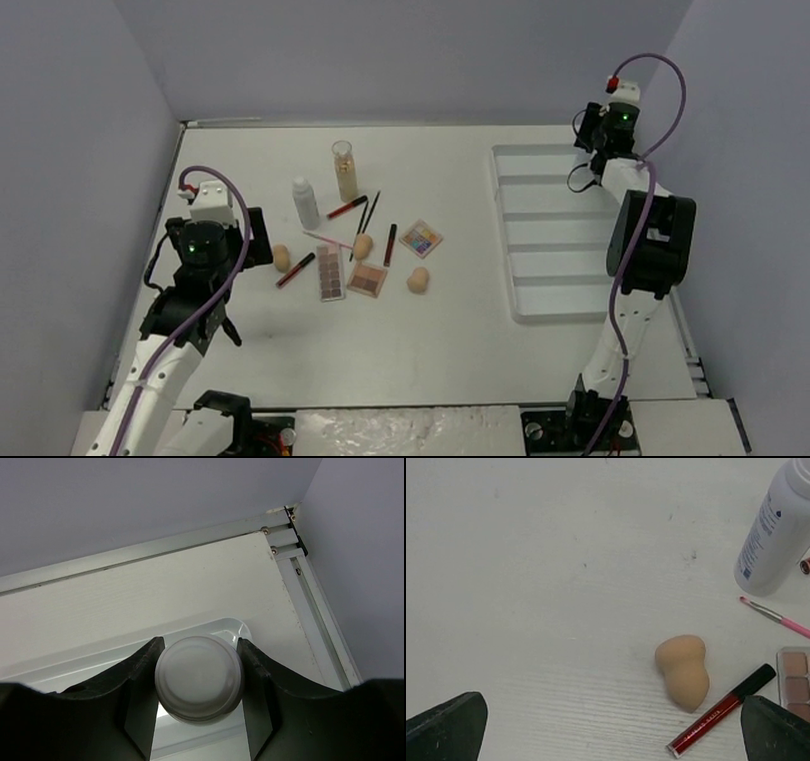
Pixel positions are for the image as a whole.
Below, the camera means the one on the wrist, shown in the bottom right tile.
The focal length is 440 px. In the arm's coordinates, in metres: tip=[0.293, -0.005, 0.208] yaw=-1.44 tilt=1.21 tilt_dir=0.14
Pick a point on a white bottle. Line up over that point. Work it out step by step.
White bottle: pixel (792, 515)
Going straight down, the gripper lands at: (623, 757)
Offset right in the image ≈ 0.103 m
Offset up in the image ≈ 0.133 m
Image right, in the arm's axes = (cos(yaw), sin(yaw)) = (cos(-1.44), sin(-1.44)) = (0.130, -0.991)
Image up, in the arm's axes = (-sin(yaw), cos(yaw)) = (0.991, 0.130)
Move = offset right · image right + offset up · image up = 0.103 · (0.130, -0.991) + 0.133 · (0.991, 0.130) = (0.145, -0.085) m
Goal = tip + move = (0.293, -0.005) + (0.145, -0.085) = (0.438, -0.090) m
Length of the move = √(0.145² + (-0.085)²) = 0.168 m
Lined up before the move (within 0.02 m)? 0.168 ≥ 0.02, so no
